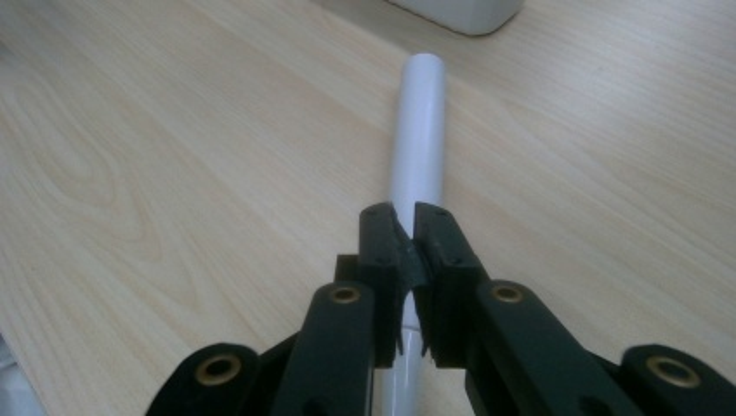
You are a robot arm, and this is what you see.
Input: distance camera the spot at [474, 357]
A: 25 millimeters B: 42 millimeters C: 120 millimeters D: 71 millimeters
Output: D: 71 millimeters
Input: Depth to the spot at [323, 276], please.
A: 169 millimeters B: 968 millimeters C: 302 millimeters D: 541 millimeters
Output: A: 169 millimeters
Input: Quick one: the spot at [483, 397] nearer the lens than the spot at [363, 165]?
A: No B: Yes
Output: B: Yes
